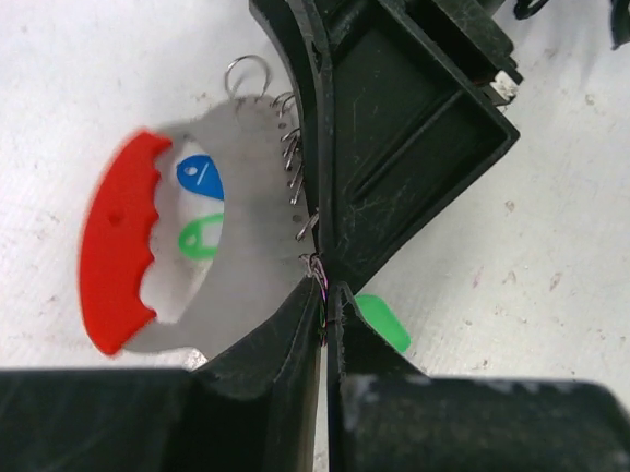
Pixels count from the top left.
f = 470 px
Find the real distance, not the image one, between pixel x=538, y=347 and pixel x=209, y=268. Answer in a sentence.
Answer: The distance from pixel x=538, y=347 to pixel x=209, y=268 is 16.8 centimeters.
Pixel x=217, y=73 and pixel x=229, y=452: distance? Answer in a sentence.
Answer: Measured point to point, pixel x=217, y=73 and pixel x=229, y=452 are 22.4 centimeters apart.
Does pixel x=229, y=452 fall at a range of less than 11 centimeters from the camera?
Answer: yes
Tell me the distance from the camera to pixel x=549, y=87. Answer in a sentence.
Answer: The photo places pixel x=549, y=87 at a depth of 25.0 centimeters.
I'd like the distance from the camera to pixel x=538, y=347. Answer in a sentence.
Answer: Pixel x=538, y=347 is at a depth of 23.0 centimeters.
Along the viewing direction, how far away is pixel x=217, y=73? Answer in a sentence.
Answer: Pixel x=217, y=73 has a depth from the camera of 24.5 centimeters.
